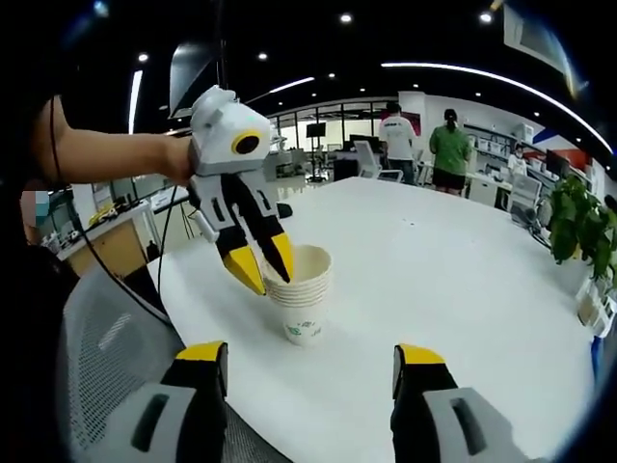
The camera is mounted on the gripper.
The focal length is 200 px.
**I'd like the distance from the camera to point x=457, y=300.**
27.6 centimeters

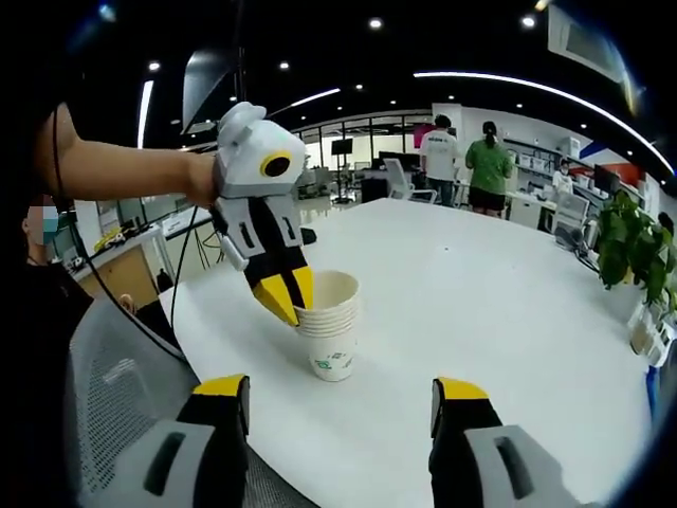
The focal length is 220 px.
**I'd like the distance from the camera to point x=397, y=146.**
485.9 centimeters

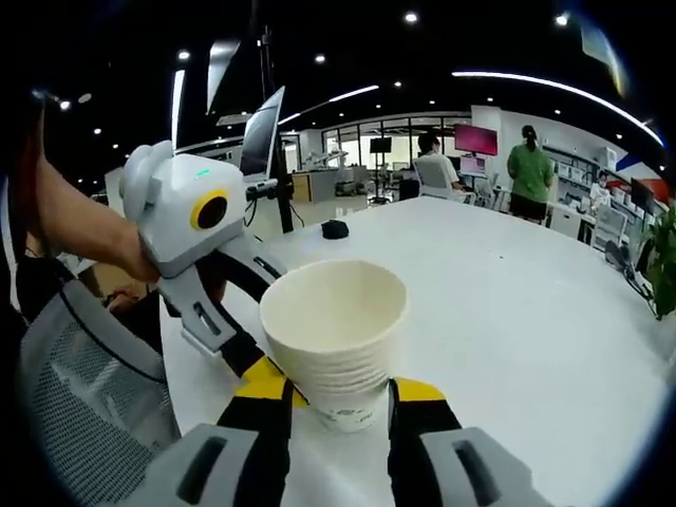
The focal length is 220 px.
**I'd like the distance from the camera to point x=455, y=388.**
17.3 centimeters

